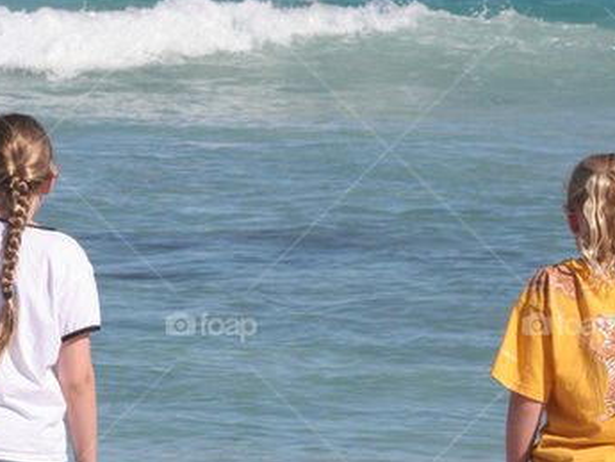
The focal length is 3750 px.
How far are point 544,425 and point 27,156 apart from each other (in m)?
1.23

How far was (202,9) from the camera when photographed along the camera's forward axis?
4238cm

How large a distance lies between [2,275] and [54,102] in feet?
89.3

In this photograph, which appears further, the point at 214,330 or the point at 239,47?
the point at 239,47

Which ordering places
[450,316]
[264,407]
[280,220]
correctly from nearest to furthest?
[264,407]
[450,316]
[280,220]

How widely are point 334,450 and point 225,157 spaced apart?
13.0 meters

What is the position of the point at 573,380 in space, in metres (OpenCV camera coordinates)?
(0.55, 0.31, 7.73)

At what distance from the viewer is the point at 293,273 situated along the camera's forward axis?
2119 cm

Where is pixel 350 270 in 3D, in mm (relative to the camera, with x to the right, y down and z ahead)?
(243, 223, 21371)

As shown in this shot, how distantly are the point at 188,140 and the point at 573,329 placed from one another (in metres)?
22.2

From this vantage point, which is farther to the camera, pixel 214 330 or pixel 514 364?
pixel 214 330

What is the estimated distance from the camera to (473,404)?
16550 mm

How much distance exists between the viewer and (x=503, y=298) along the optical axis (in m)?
20.3

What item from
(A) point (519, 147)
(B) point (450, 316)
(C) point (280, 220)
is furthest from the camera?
(A) point (519, 147)

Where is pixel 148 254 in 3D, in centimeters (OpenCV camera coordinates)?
(-93, 14, 2208)

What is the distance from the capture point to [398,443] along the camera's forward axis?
15.4 meters

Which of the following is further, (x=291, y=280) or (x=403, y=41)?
(x=403, y=41)

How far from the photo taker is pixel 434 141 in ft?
97.0

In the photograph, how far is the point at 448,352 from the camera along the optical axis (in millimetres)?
18103

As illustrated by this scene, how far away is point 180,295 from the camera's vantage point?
2024cm

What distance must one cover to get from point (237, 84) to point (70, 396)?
91.4ft

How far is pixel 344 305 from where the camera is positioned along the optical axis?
65.0 ft

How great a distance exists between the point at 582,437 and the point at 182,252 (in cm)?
1435
